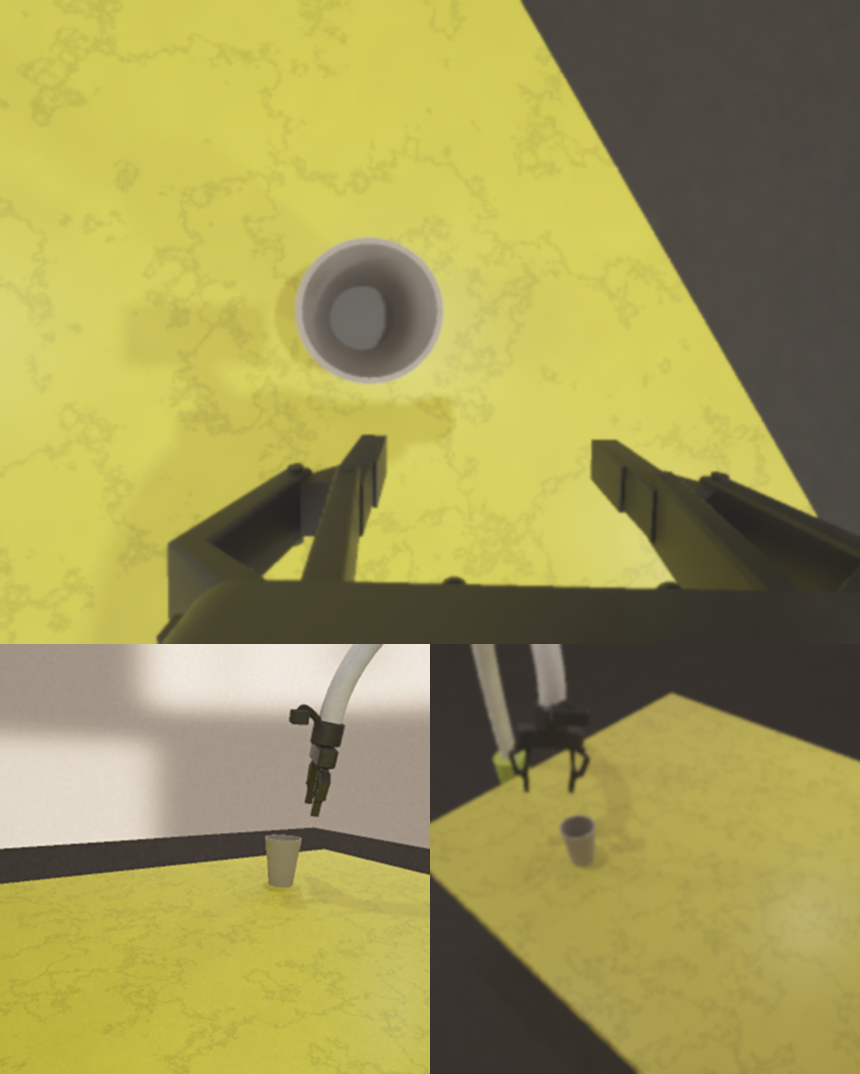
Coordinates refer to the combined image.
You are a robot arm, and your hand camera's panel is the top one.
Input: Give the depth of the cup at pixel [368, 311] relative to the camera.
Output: 30.0 centimeters
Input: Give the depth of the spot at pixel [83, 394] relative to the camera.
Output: 26.8 centimeters
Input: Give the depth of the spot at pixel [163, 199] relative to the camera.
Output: 28.0 centimeters
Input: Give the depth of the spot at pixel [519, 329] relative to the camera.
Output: 32.6 centimeters
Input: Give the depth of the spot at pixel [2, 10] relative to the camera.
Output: 26.5 centimeters
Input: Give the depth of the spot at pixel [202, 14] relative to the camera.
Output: 28.8 centimeters
